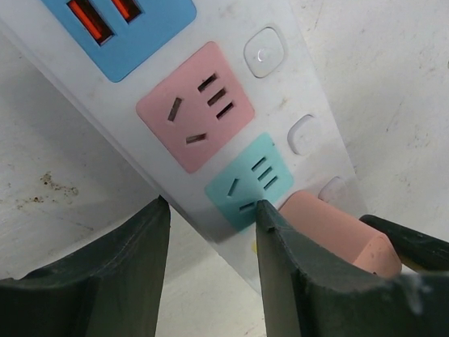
Is it more than 3 cm in a straight line from the gripper's fingertips to the power strip at x=166, y=45? Write 1 for yes and 0 for no. 1
Is the teal outlet at x=256, y=179 within 3.6 cm of the line the gripper points along? Write 1 for yes and 0 for no. 1
